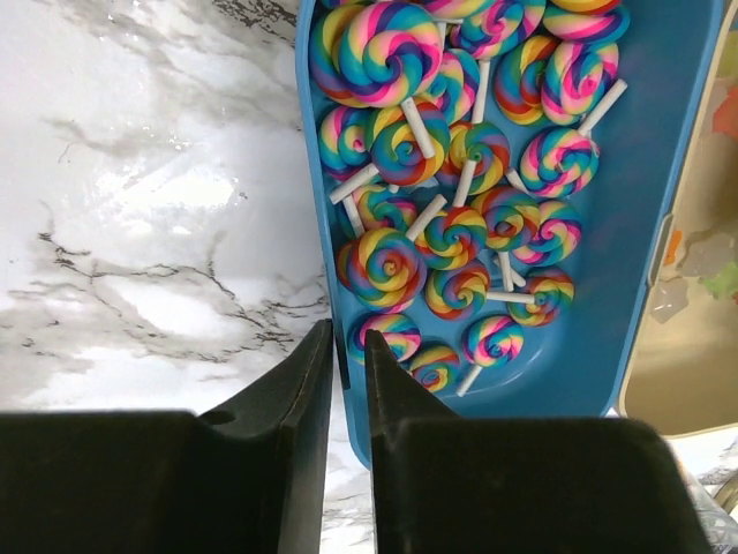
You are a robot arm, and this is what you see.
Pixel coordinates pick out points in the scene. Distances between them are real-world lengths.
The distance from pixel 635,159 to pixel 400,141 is 7cm.
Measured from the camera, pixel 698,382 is 21cm away.
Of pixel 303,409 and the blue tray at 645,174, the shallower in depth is pixel 303,409.
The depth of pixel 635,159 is 14cm.
